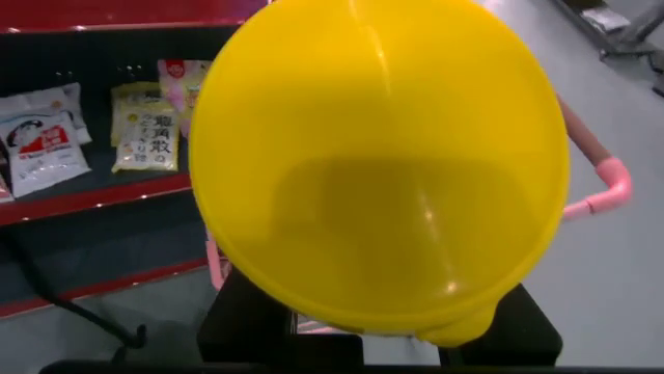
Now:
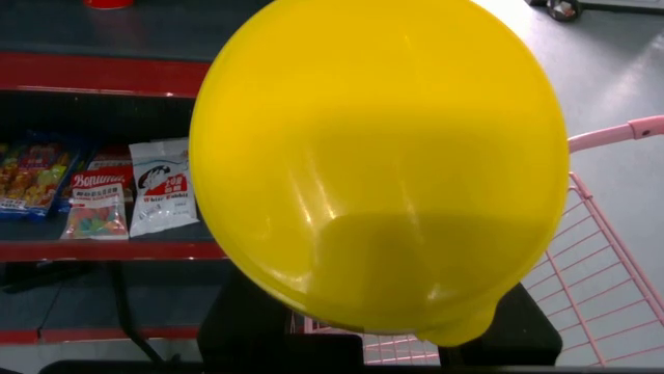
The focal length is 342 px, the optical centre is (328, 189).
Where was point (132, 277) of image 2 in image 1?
[36, 248]
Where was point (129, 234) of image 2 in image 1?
[13, 195]
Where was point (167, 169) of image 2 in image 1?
[39, 123]
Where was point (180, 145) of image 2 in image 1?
[46, 97]
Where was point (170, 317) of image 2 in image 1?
[92, 274]
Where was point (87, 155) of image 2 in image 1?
out of view
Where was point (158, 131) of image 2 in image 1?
[14, 85]
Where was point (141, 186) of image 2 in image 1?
[12, 145]
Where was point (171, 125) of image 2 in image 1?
[29, 76]
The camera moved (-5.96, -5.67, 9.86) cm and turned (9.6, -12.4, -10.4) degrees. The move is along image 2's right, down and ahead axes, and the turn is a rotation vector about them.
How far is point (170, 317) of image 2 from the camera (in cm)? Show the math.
In image 1: (92, 274)
Lens distortion: small
Corrected for the turn = (92, 274) rotated by (-9.6, 12.4, 10.4) degrees = (166, 288)
Disparity in y = 288 - 317 = -29 px
Pixels from centre = 288 - 189 = 99 px
Depth = (focal length · move down - pixels from centre · move ahead) / disparity = (342 · (-5.67) - 99 · 9.86) / (-29) = (-1939.14 - 976.14) / (-29) = -2915.28 / (-29) = 100.5 cm
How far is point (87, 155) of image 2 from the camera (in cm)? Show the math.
In image 1: out of view, so can't triangulate
Depth by eye ≈ 79.9 cm
